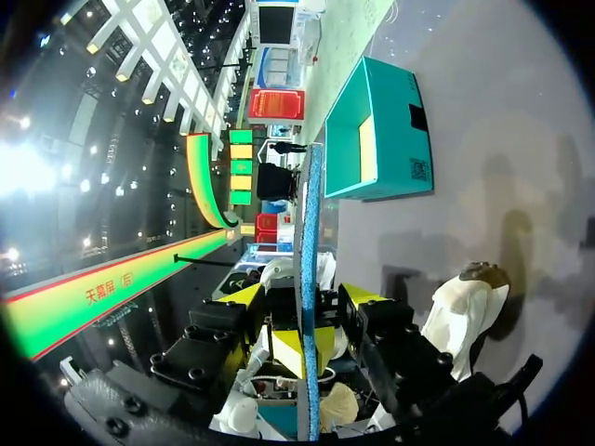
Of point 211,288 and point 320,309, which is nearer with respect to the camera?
point 320,309

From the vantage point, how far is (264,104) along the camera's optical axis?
6.66 meters

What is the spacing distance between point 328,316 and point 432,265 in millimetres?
268

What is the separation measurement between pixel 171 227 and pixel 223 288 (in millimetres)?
3039

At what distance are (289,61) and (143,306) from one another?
33.510 ft

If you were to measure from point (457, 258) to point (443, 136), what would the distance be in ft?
0.76

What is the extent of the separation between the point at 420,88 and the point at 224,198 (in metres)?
7.97

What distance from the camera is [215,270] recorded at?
6.95 meters

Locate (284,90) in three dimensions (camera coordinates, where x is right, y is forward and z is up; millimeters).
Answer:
(-638, 6419, 4666)

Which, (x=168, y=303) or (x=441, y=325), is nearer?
(x=441, y=325)

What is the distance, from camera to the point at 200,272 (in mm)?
6712

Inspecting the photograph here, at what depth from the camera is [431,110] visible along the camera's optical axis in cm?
30.7

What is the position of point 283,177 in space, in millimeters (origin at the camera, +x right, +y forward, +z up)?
(-669, 6958, 1283)

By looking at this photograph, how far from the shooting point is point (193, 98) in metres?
5.71

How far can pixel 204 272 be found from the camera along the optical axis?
6.78 m

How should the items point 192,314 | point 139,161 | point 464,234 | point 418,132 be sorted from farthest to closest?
point 139,161
point 418,132
point 464,234
point 192,314

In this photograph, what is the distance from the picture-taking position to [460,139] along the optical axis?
0.800 ft

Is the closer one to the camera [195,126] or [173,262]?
[173,262]

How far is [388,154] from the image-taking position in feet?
1.03

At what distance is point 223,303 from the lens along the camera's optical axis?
8.8 centimetres

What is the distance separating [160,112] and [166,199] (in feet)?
9.89

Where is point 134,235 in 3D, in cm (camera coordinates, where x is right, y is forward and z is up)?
(-508.0, 436.3, -66.2)

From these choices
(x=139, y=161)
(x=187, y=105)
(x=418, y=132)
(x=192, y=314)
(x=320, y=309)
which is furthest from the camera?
(x=187, y=105)
